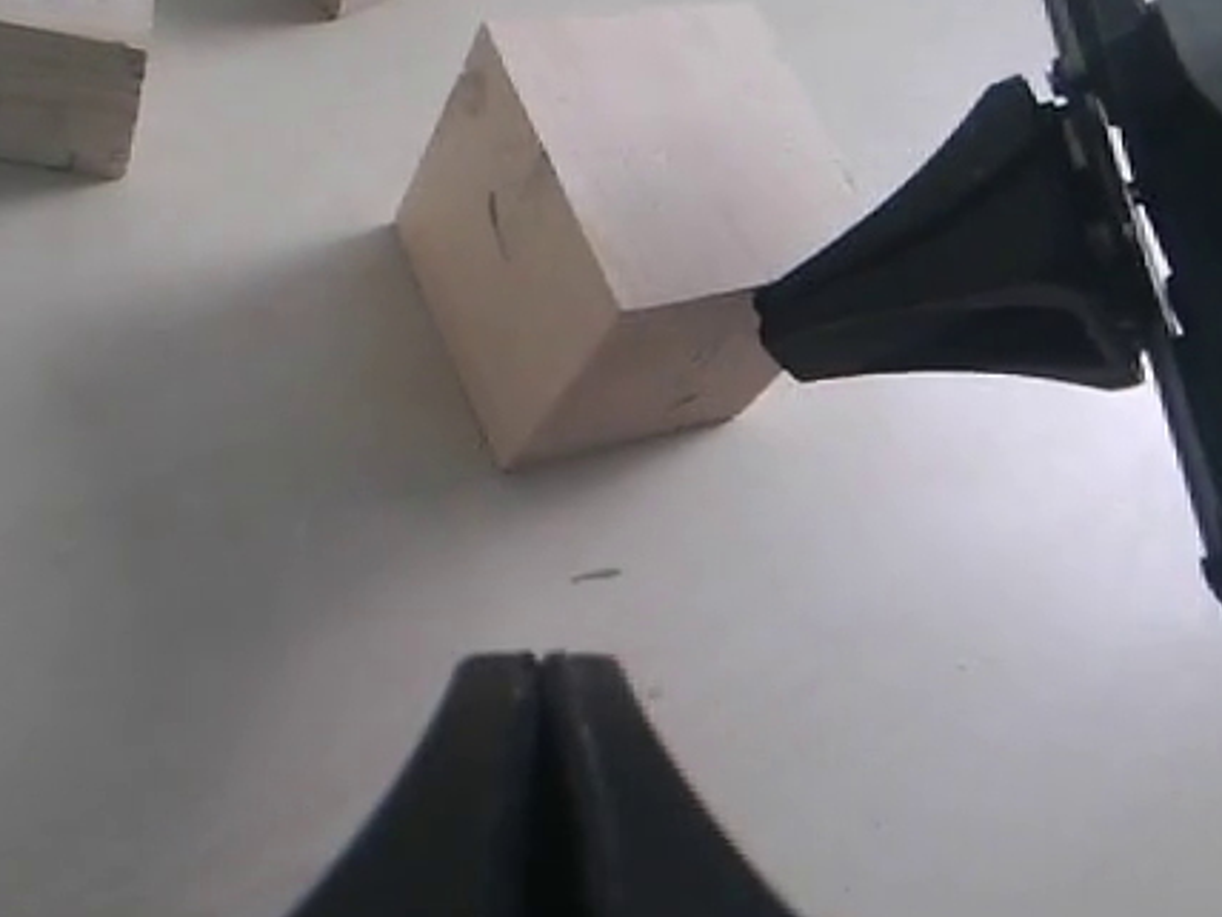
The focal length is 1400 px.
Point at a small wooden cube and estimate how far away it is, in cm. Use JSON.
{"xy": [629, 169], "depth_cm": 31.6}
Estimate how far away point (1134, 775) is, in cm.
38.1
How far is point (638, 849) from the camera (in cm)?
8.5
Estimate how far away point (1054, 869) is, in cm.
35.8
